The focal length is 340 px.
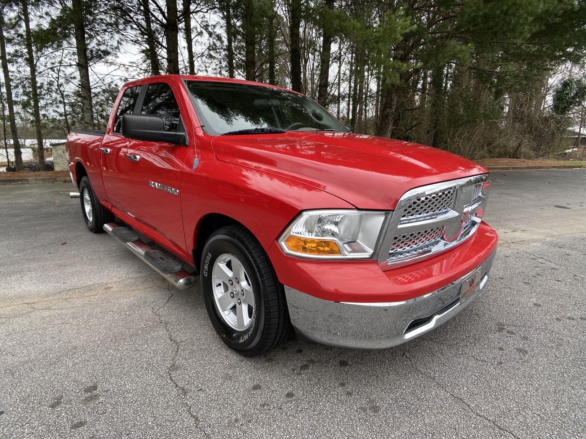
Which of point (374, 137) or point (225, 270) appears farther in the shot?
point (374, 137)

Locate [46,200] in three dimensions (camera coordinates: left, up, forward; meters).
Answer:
(5.25, 0.41, 7.30)

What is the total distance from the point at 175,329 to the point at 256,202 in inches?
52.3

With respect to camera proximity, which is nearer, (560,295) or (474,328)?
(474,328)

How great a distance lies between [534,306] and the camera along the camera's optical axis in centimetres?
299

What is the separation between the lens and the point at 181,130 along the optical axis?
270 cm

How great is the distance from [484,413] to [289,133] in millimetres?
2274

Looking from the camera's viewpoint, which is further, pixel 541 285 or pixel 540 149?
pixel 540 149

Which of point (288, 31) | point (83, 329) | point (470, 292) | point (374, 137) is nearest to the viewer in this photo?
point (470, 292)

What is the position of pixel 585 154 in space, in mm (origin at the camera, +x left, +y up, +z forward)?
(-18684, 4158, 21891)

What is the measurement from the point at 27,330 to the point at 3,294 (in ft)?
2.81

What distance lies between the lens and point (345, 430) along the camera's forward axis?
1.73 m

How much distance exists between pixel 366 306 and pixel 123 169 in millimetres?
2820

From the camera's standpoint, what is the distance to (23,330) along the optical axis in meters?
2.52

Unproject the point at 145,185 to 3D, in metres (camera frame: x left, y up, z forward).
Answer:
(1.31, 0.30, 3.03)

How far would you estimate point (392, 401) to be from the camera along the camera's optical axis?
1907 millimetres

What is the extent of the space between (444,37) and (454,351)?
920 centimetres

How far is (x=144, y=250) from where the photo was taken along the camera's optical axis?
3.18m

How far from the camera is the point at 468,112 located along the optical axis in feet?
35.5

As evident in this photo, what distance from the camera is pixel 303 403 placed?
6.21 feet

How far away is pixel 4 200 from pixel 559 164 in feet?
71.2

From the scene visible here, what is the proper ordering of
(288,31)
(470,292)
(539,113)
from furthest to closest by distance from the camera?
(539,113) → (288,31) → (470,292)

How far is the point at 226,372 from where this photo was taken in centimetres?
212
